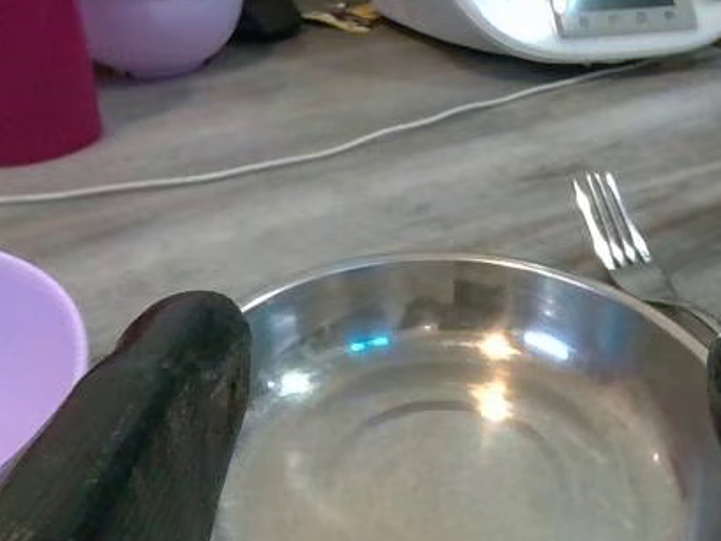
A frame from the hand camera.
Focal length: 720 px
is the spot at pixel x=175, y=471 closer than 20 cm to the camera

Yes.

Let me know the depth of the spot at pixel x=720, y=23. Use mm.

532 mm.

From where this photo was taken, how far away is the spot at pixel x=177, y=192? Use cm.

36.7 cm.

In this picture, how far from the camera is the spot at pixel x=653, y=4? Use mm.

520 mm.

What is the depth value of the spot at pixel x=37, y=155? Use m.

0.401 m.

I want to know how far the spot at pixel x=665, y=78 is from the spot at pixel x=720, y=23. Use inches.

2.6 in.

